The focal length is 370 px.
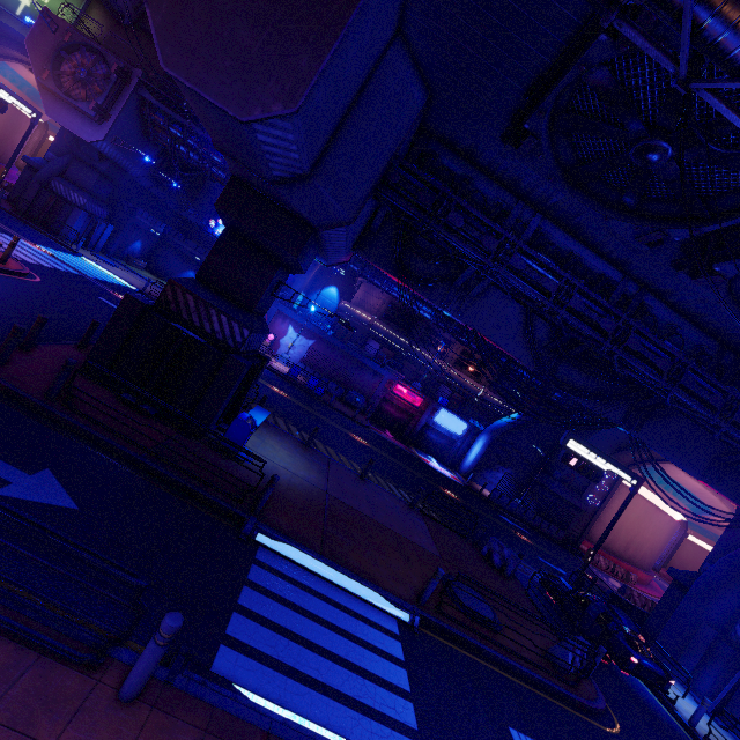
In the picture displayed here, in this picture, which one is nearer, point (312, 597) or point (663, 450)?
point (312, 597)

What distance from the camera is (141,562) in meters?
6.34

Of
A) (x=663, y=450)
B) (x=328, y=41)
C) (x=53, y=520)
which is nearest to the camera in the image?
(x=53, y=520)

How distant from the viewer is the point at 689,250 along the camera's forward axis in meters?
10.5

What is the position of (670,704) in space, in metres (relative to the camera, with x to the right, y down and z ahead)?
(10.87, 12.12, 13.40)

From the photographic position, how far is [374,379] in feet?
119

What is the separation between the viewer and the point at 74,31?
2450 cm

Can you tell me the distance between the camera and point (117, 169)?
29672 mm

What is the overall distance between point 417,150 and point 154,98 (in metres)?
24.7

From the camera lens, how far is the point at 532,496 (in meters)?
34.7

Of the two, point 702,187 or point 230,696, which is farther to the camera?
point 702,187

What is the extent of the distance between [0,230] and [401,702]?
1162 inches

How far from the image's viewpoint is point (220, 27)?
6.88 meters

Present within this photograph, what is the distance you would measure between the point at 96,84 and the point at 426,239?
88.4 feet

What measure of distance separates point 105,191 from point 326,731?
38.3 meters

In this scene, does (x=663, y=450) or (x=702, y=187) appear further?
(x=663, y=450)

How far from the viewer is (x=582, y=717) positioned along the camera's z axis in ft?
32.0

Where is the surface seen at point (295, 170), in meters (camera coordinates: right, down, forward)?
(-1.93, -5.15, 9.56)

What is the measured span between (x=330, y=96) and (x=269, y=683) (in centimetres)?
1128

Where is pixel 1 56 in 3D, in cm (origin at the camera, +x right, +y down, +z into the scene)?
(-3353, -2858, 3369)

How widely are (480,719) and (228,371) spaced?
10.3 metres

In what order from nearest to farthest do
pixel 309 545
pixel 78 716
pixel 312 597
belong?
pixel 78 716
pixel 312 597
pixel 309 545

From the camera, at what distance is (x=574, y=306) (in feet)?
40.9
